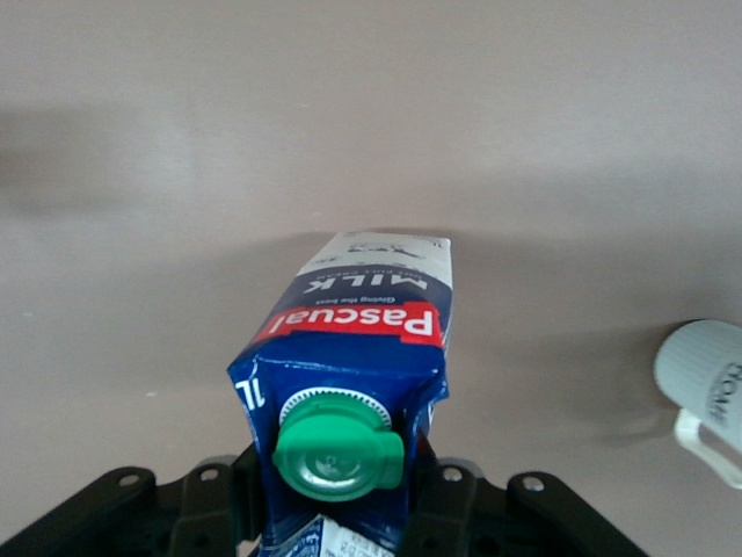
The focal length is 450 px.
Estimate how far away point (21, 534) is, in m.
0.09
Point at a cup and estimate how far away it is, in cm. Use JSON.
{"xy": [706, 377], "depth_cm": 32.1}
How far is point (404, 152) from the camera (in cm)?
33.5
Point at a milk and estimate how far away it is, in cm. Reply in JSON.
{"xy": [348, 335], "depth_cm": 13.3}
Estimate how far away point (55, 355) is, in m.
0.36
